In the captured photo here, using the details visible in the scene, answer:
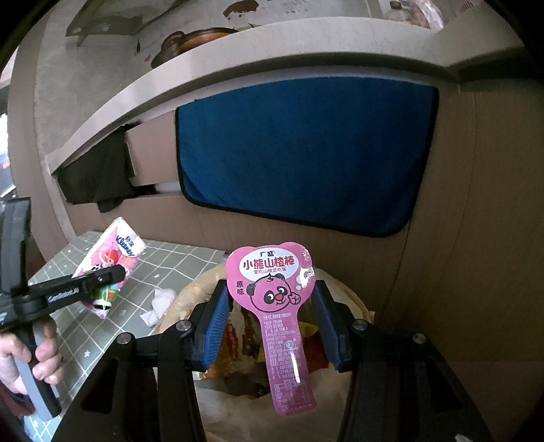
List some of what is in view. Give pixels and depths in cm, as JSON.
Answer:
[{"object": "beige trash bag", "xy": [190, 289], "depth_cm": 26.1}, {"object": "green checked table", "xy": [177, 258], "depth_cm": 37.6}, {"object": "grey shelf", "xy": [237, 68], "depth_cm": 20.8}, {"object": "pink bear-shaped snack wrapper", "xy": [272, 283], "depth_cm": 10.9}, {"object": "black cloth", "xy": [98, 176], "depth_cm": 40.7}, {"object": "blue cloth", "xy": [306, 152], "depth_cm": 25.1}]

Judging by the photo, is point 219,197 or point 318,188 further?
point 219,197

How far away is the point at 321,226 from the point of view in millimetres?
301

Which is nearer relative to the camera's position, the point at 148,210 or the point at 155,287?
the point at 155,287

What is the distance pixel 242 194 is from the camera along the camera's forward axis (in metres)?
0.311

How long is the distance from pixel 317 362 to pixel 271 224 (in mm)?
216

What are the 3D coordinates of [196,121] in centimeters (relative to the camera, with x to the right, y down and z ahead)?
(-11.2, -16.5, 27.1)

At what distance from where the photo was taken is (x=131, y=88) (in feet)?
0.806

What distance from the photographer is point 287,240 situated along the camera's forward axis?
336mm

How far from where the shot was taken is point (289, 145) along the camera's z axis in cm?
25.2

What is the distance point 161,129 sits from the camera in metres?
0.302

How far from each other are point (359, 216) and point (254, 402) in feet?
0.835

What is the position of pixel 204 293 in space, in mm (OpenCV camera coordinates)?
(-90, 85, 263)

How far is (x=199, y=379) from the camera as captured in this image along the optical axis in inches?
5.79

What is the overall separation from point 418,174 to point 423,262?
139mm

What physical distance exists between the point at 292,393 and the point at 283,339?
1.16 inches

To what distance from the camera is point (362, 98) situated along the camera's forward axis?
19.4 centimetres
